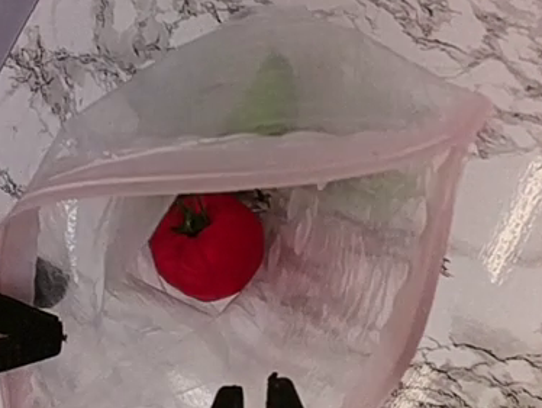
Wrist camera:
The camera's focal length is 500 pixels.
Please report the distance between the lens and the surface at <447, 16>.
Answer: The depth of the surface at <447, 16> is 0.340 m.
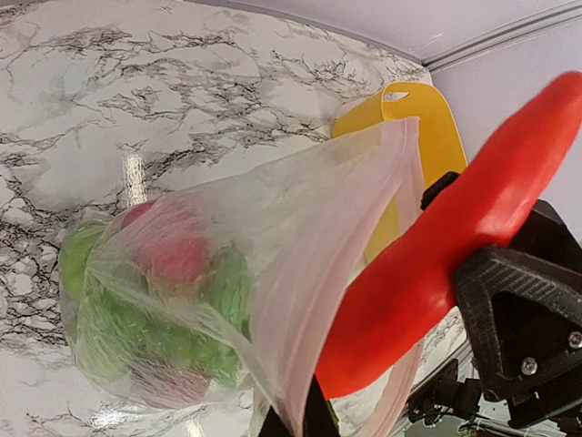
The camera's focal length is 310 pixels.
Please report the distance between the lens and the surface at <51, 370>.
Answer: The depth of the surface at <51, 370> is 0.224 m.
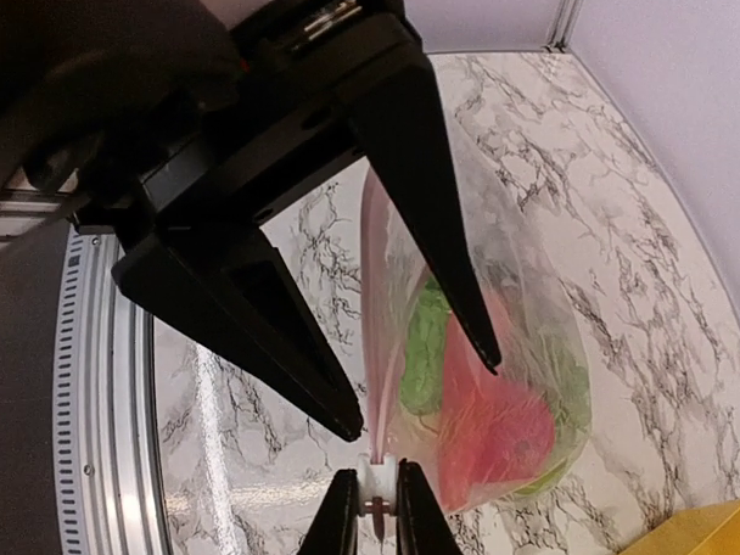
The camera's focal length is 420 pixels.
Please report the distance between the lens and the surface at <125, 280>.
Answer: The depth of the surface at <125, 280> is 0.090 m.
